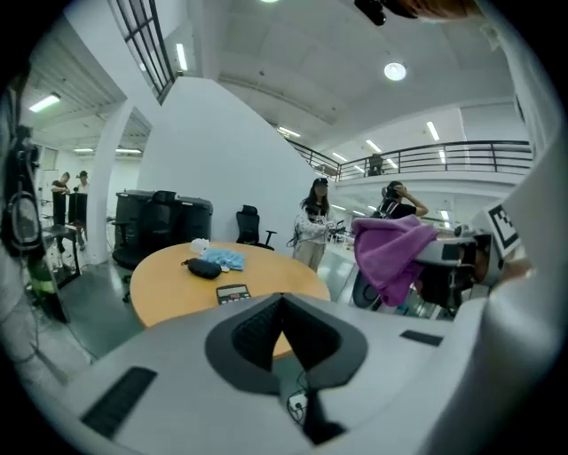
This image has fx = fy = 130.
Distance between the spot at pixel (x=236, y=146) and the spot at pixel (x=228, y=198) please
Measure in metres. Format: JSON
Answer: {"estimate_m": 1.03}
Find any cloth and give the pixel. Format: JSON
Answer: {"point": [390, 252]}
Which is nearest the camera out of the spot at pixel (x=214, y=275) and the spot at pixel (x=388, y=229)? Format: JSON
Answer: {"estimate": "spot at pixel (x=388, y=229)"}
